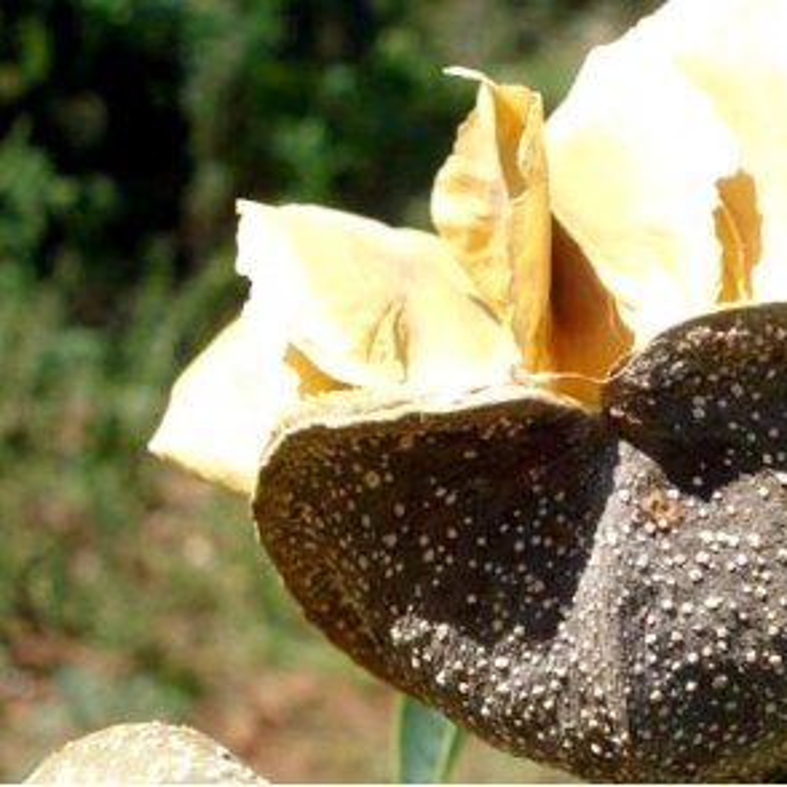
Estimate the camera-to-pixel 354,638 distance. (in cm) Approx. 29.9 cm.
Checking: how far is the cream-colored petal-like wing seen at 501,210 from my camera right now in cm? Approx. 29.1 cm.
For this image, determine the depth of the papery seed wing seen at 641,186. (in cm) Approx. 29.6 cm.
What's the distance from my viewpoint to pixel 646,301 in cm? Approx. 29.1 cm.
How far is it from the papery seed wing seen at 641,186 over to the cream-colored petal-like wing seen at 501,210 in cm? Approx. 1.2 cm.
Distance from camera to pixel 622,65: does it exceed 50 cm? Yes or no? No.
